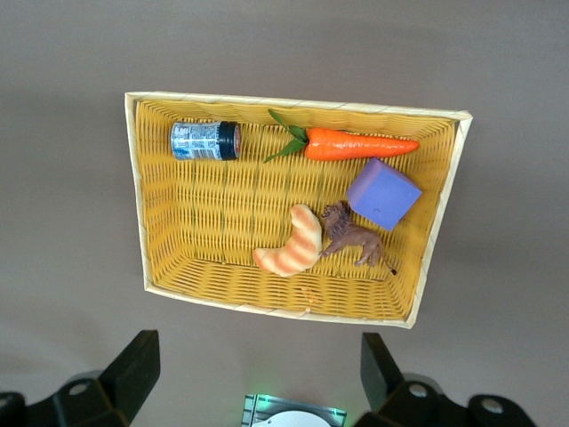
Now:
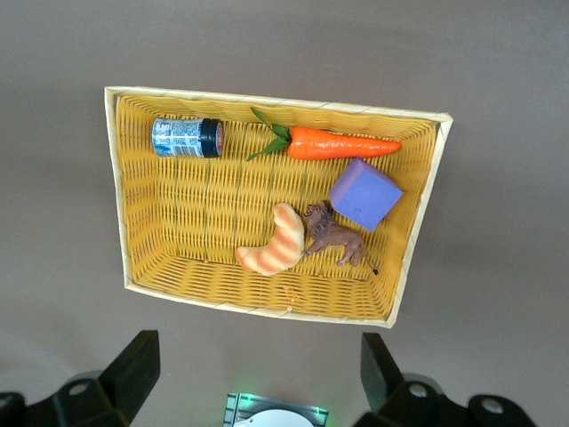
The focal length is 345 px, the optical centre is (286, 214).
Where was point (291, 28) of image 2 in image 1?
[307, 29]
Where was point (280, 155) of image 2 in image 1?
[297, 156]
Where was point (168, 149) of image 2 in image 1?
[187, 152]
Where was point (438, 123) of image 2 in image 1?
[457, 121]
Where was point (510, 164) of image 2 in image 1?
[531, 161]
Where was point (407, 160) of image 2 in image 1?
[425, 159]
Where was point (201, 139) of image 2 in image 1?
[219, 141]
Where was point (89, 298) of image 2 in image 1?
[109, 300]
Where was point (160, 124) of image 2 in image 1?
[179, 128]
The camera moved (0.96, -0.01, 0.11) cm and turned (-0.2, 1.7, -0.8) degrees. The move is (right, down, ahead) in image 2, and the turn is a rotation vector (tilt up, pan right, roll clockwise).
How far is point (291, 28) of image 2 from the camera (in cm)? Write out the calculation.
In image 1: (307, 29)
Lens distortion: small
With the camera's turn undone = (307, 29) rotated by (0.2, -1.7, 0.8) degrees = (299, 28)
Parallax in x = 299 − 291 = 8 px, too small to triangulate
Estimated depth ≈ 40.7 cm
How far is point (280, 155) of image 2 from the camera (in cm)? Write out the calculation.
In image 1: (297, 156)
Lens distortion: small
With the camera's turn undone = (297, 156) rotated by (0.2, -1.7, 0.8) degrees = (288, 155)
Parallax in x = 288 − 280 = 8 px, too small to triangulate
Estimated depth ≈ 46.0 cm
